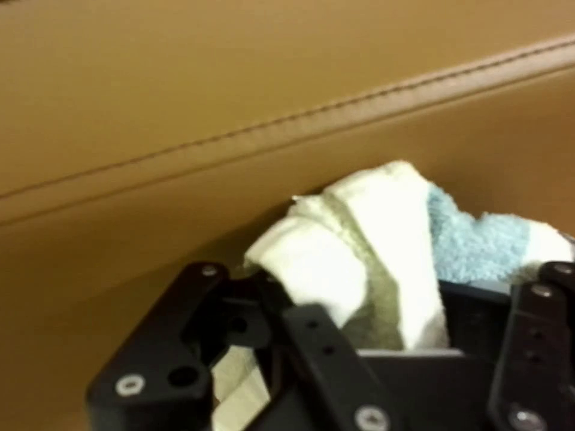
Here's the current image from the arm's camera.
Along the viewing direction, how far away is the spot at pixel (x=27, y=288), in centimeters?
Roughly 12.6 cm.

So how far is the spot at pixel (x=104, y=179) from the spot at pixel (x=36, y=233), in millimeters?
approx 23 mm

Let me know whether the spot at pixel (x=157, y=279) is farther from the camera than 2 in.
Yep.

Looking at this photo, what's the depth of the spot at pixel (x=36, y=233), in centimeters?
The camera is 11.2 cm from the spot at pixel (x=36, y=233).

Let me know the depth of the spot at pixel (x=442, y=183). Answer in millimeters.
Estimated at 150 mm.

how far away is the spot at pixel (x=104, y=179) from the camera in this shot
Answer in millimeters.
Around 111 mm.

